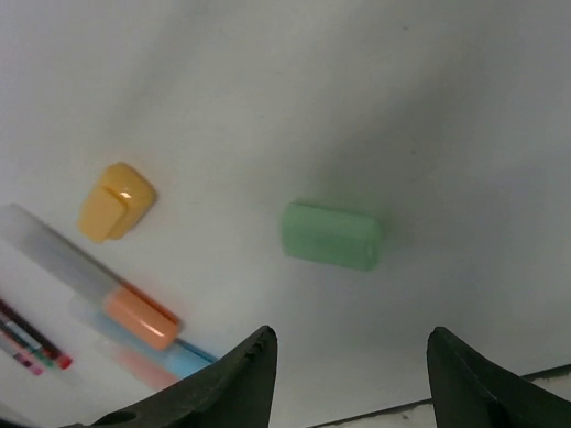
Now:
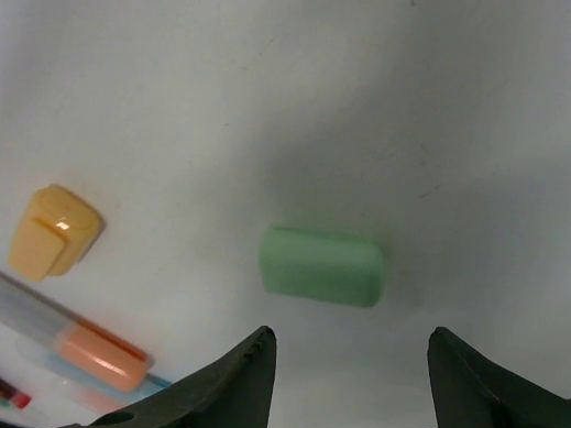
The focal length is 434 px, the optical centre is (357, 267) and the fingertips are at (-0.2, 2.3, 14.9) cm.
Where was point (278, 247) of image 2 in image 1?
[296, 219]
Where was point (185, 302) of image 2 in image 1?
[216, 268]
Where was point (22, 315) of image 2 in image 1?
[79, 275]
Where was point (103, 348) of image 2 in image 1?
[143, 310]
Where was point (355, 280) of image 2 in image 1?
[358, 248]
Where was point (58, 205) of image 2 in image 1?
[123, 178]
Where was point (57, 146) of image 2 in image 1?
[128, 131]
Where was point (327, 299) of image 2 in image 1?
[334, 262]
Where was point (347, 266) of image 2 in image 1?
[351, 234]
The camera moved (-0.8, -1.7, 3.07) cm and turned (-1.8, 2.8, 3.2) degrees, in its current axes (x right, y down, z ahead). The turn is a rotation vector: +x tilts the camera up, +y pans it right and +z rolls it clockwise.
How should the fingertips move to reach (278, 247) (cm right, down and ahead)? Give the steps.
In image 1: (296, 219)
Lens distortion: small
Corrected for the turn = (296, 219) rotated by (1.8, -2.8, -3.2) degrees = (271, 209)
Parallax in y = 209 − 247 = -38 px
Pixels from centre = 209 − 267 = -58 px
Depth = (focal length × move down − pixels from centre × move ahead) ÷ parallax = (434 × (-1.7) − (-58) × 3.07) ÷ (-38) = (-737.8 − (-178.06)) ÷ (-38) = -559.74 ÷ (-38) = 14.7 cm
Right of the camera = (x − centre x) × depth ÷ focal length = (278 − 357) × 14.7 ÷ 434 = -2.7 cm
Down from the camera = (y − centre y) × depth ÷ focal length = (247 − 267) × 14.7 ÷ 434 = -0.7 cm
From the fingertips = (right, down, depth) − fingertips = (-2.7, -0.7, 14.7) − (-0.2, 2.3, 14.9) = (-2.5, -3.0, -0.2) cm
Would the fingertips close on that exact spot? no
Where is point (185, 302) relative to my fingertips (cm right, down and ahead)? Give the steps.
In image 1: (216, 268)
Lens distortion: small
Corrected for the turn = (216, 268) rotated by (1.8, -2.8, -3.2) degrees = (192, 263)
Parallax in y = 263 − 302 = -39 px
Pixels from centre = 263 − 267 = -4 px
Depth = (focal length × move down − pixels from centre × move ahead) ÷ parallax = (434 × (-1.7) − (-4) × 3.07) ÷ (-39) = (-737.8 − (-12.28)) ÷ (-39) = -725.52 ÷ (-39) = 18.6 cm
Right of the camera = (x − centre x) × depth ÷ focal length = (185 − 357) × 18.6 ÷ 434 = -7.4 cm
Down from the camera = (y − centre y) × depth ÷ focal length = (302 − 267) × 18.6 ÷ 434 = 1.5 cm
From the fingertips = (right, down, depth) − fingertips = (-7.4, 1.5, 18.6) − (-0.2, 2.3, 14.9) = (-7.2, -0.8, 3.7) cm
Would the fingertips close on that exact spot? no
